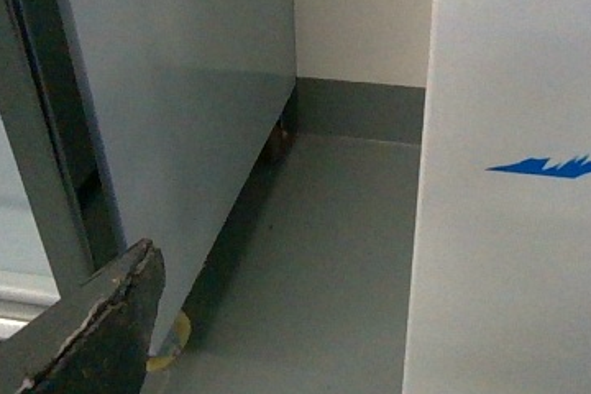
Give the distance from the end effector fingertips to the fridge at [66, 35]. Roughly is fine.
361 mm
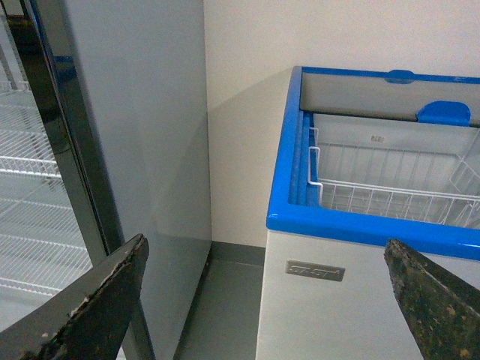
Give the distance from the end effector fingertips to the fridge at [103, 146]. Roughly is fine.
357 mm
